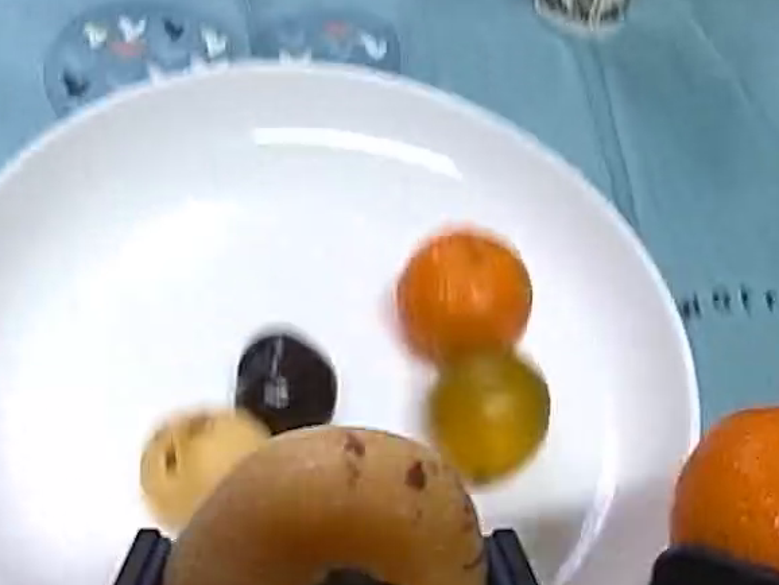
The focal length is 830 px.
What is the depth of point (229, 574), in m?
0.10
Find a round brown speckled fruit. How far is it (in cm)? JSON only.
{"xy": [324, 581], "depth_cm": 10.1}
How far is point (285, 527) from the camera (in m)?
0.10
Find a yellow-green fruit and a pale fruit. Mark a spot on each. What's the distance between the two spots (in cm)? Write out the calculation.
Yellow-green fruit: at (492, 409), depth ≈ 24.1 cm
Pale fruit: at (189, 456), depth ≈ 21.8 cm
Difference in the image plane ≈ 8.6 cm
Depth difference = 24.1 - 21.8 = 2.3 cm
Straight-line distance = √(difference in the image plane² + depth difference²) = √(8.6² + 2.3²) = 8.9 cm
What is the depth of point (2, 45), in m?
0.35
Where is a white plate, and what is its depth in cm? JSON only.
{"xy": [108, 237], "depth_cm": 29.4}
